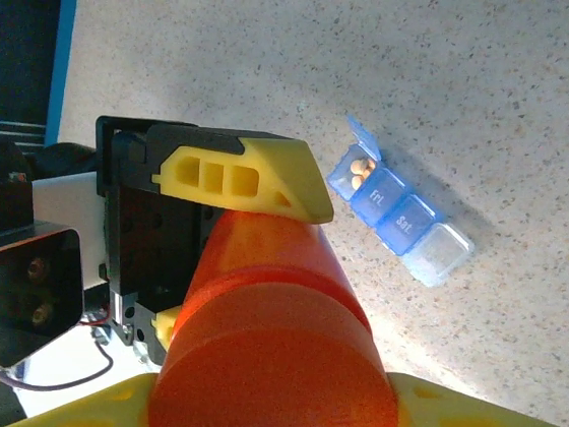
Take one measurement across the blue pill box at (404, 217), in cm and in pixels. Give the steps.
Real span ≈ 11.5 cm
Edges: (346, 154), (453, 270)
Span in pixels = sqrt((453 - 346)^2 + (270 - 154)^2) = 158 px
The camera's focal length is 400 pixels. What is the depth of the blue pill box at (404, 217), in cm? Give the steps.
Depth = focal length * real span / span in pixels = 400 * 11.5 / 158 = 29.1 cm
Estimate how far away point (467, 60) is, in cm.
26.0
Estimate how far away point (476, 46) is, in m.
0.256
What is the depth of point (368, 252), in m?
0.322
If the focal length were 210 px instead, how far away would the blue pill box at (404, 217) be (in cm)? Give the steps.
Depth = focal length * real span / span in pixels = 210 * 11.5 / 158 = 15.3 cm
